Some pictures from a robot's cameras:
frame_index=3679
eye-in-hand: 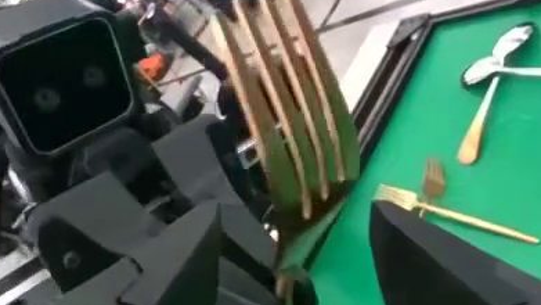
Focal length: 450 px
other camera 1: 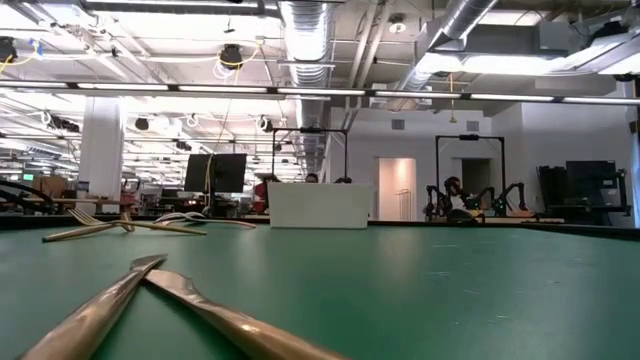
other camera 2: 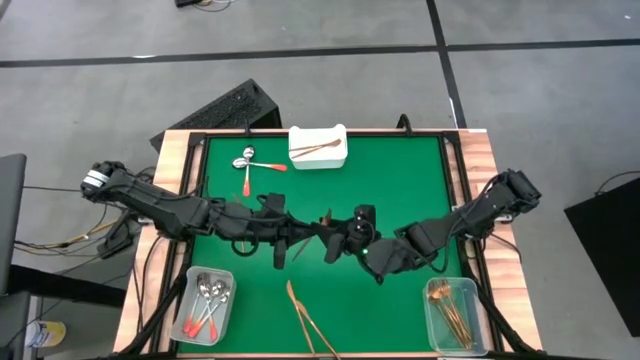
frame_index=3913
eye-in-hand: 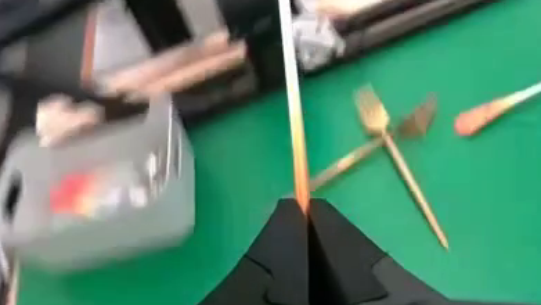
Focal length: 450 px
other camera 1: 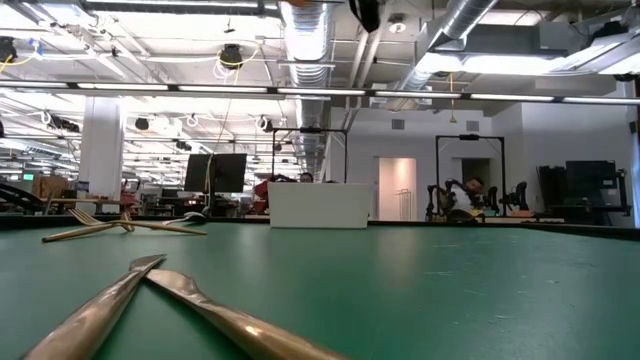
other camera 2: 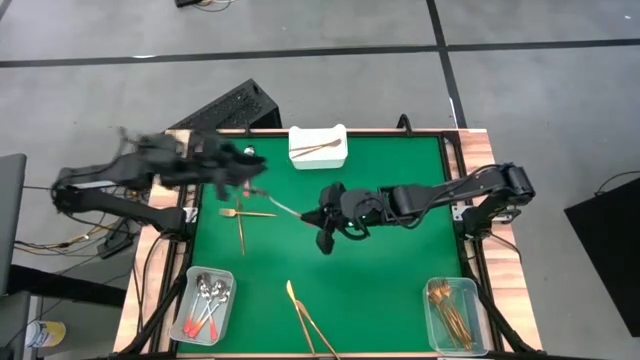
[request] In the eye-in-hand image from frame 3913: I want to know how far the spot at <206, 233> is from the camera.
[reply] About 44.8 cm.
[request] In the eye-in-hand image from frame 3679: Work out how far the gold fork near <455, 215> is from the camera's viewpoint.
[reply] About 47.5 cm.
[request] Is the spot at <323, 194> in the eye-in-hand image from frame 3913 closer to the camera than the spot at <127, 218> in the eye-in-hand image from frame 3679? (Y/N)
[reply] N.
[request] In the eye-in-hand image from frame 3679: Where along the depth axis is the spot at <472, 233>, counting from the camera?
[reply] About 45.3 cm.
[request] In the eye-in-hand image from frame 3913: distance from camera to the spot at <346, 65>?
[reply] About 55.5 cm.
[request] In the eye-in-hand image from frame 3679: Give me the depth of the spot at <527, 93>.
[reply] About 50.1 cm.
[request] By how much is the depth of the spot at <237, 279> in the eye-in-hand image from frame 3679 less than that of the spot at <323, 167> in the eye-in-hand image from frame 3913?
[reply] 33.0 cm.
